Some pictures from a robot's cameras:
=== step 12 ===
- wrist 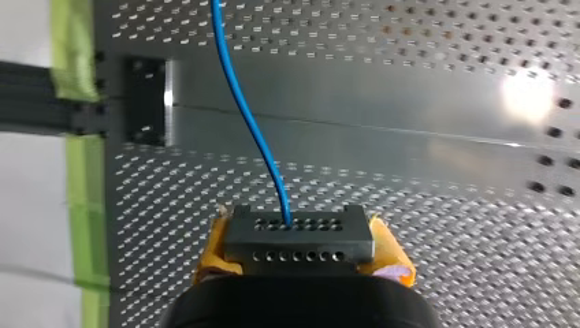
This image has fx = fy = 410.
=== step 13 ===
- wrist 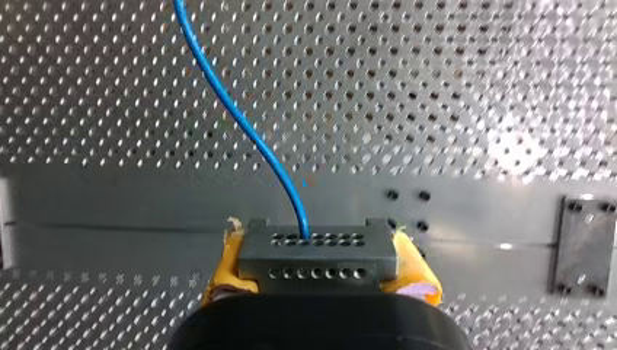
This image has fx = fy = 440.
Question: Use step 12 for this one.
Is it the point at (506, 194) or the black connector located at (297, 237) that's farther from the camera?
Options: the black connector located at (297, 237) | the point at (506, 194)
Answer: the point at (506, 194)

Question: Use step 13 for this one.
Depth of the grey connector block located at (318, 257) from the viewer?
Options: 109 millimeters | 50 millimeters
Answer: 109 millimeters

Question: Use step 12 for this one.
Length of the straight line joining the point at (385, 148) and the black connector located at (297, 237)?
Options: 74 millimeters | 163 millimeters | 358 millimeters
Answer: 358 millimeters

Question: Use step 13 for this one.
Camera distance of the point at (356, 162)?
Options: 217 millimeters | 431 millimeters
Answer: 431 millimeters

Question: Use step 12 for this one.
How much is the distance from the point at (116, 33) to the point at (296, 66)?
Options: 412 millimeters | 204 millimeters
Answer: 204 millimeters

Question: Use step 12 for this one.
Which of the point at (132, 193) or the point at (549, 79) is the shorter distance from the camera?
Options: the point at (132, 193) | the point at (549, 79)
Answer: the point at (549, 79)

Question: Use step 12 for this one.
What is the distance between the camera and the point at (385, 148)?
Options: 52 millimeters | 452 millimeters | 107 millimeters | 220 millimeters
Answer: 452 millimeters

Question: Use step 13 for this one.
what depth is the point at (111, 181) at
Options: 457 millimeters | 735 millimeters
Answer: 457 millimeters

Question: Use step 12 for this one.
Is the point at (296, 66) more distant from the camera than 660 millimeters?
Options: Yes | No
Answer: No

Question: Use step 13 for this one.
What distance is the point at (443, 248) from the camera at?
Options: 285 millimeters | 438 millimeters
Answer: 438 millimeters

